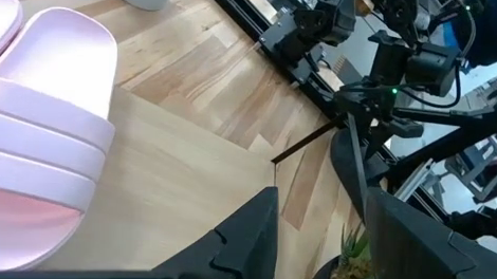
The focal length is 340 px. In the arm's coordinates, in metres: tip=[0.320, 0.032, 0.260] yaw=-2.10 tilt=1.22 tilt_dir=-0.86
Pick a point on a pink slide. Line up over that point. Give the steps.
Pink slide: pixel (20, 153)
Where the gripper would land: below the image
Offset right in the image ≈ -0.094 m
Offset up in the image ≈ 0.083 m
Image right, in the arm's axes = (cos(yaw), sin(yaw)) = (cos(-2.10), sin(-2.10)) = (-0.505, -0.863)
Image up, in the arm's axes = (-sin(yaw), cos(yaw)) = (0.863, -0.505)
Move = offset right × image right + offset up × image up = -0.094 × (-0.505, -0.863) + 0.083 × (0.863, -0.505) = (0.119, 0.039) m
Goal = tip + move = (0.320, 0.032) + (0.119, 0.039) = (0.439, 0.071) m
Distance to move = √(0.119² + 0.039²) = 0.125 m
Already lined up (within 0.02 m)? 0.125 ≥ 0.02, so no
